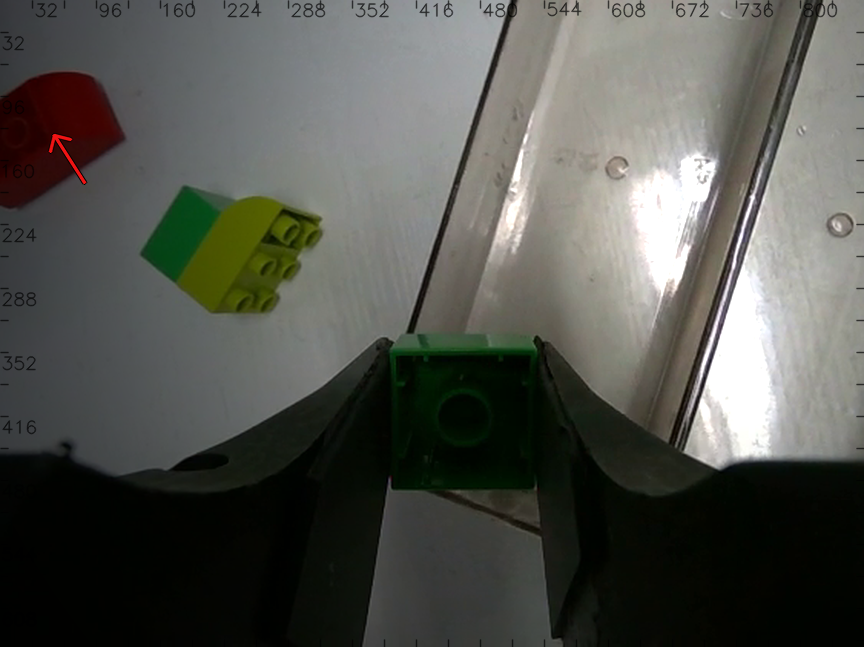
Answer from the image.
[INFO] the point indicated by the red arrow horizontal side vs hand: left
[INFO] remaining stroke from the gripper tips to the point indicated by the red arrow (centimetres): 11.8
